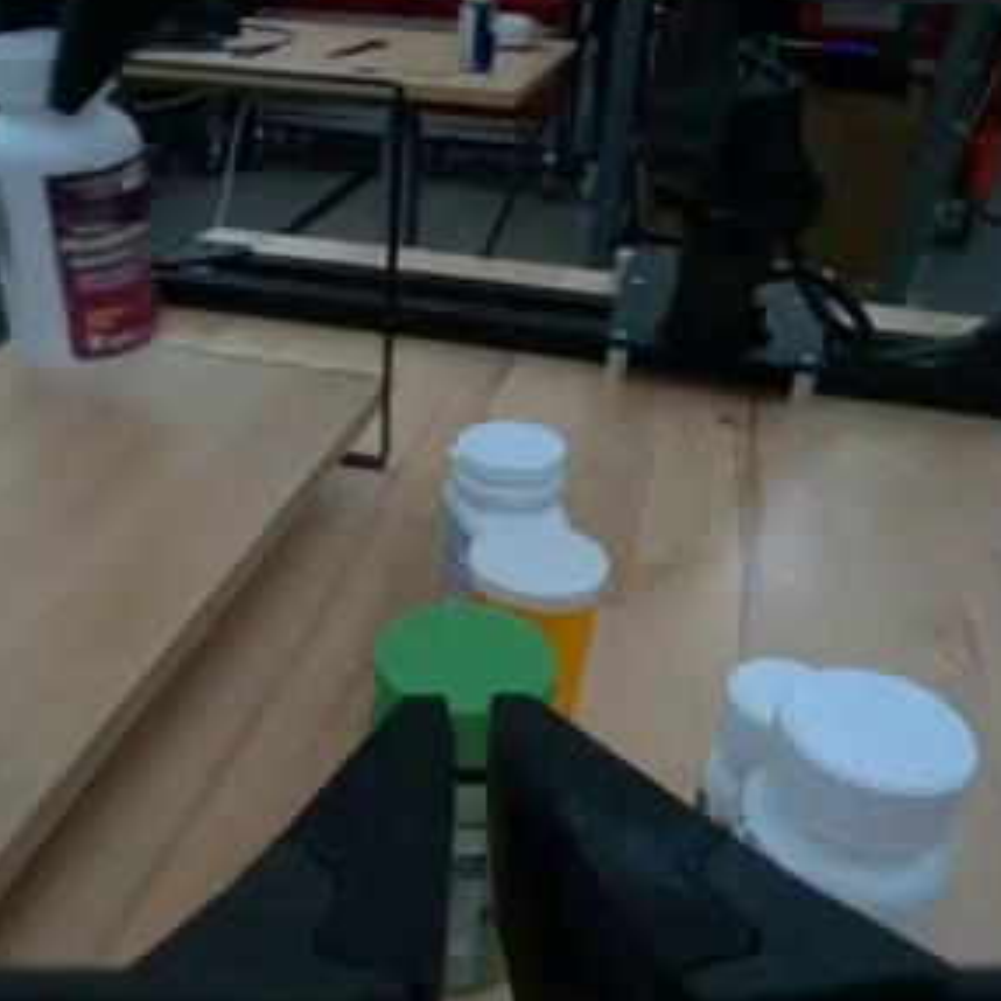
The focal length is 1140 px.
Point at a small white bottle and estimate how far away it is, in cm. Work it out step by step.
Position in the image: (852, 796)
Endpoints: (777, 745), (953, 832)
Size in pixels = sqrt((953 - 777)^2 + (832 - 745)^2) = 196 px
True size: about 4.2 cm
Distance from the camera = focal length * true size / size in pixels = 1140 * 4.2 / 196 = 24.4 cm
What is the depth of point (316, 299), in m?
0.733
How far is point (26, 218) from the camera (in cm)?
44.6
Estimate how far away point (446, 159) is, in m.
3.768
